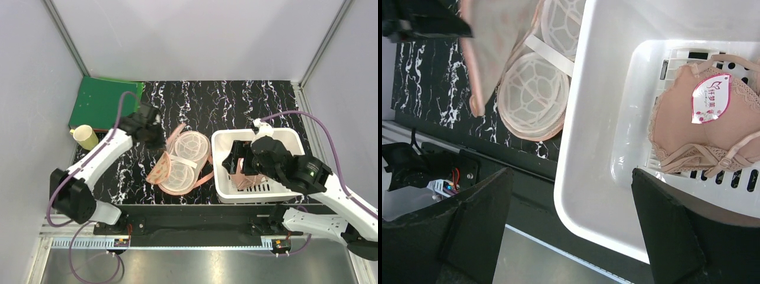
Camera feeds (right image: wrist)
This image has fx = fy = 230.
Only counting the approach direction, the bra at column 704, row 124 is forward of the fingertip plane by 122 mm.
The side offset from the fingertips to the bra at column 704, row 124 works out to 167 mm to the right.
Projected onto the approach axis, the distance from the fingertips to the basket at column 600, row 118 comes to 138 mm.
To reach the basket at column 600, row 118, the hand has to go right.
